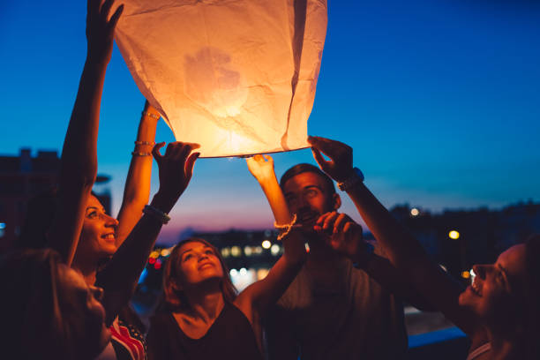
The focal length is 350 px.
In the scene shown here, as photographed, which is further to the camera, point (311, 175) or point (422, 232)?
point (422, 232)

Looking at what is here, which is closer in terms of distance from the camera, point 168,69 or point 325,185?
point 168,69

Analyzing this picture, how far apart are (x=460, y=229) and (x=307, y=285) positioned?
39.7ft

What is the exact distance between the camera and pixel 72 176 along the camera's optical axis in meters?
1.06

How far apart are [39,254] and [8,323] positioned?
0.16 m

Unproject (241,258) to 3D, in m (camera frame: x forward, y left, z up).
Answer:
(56.28, 4.65, -12.81)

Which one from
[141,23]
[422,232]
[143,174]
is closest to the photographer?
[141,23]

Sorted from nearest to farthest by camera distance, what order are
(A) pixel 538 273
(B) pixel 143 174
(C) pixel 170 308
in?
(A) pixel 538 273, (B) pixel 143 174, (C) pixel 170 308

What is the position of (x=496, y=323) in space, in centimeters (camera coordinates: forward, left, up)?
(104, -68, -43)

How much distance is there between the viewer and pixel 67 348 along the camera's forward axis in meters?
0.83

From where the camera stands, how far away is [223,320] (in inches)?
78.5

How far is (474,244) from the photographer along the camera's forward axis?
29.4 meters

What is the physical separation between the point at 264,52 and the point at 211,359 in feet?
5.06

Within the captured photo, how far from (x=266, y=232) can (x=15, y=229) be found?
4460cm

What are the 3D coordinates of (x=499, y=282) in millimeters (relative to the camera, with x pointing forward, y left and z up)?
(1063, -705, -315)

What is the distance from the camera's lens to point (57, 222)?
3.54 feet

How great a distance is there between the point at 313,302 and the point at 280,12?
1.60 metres

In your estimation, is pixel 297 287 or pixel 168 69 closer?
pixel 168 69

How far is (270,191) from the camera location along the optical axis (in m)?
2.12

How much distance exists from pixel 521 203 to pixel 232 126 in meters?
56.1

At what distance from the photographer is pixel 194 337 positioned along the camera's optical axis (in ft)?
6.46

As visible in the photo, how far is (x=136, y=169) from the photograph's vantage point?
6.12 ft

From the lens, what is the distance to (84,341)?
88 centimetres
